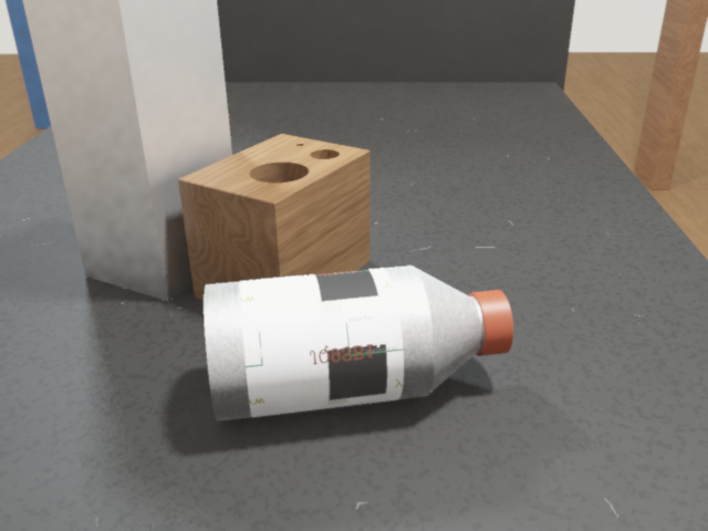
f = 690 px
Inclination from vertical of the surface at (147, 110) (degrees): 0
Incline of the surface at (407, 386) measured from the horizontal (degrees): 72
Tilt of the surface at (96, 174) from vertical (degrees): 0
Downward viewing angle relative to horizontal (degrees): 28
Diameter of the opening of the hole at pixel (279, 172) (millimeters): 33
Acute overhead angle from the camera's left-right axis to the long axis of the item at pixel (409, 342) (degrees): 10
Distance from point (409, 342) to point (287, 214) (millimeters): 105
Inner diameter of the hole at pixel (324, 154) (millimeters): 18
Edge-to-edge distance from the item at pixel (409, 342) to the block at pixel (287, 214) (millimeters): 29
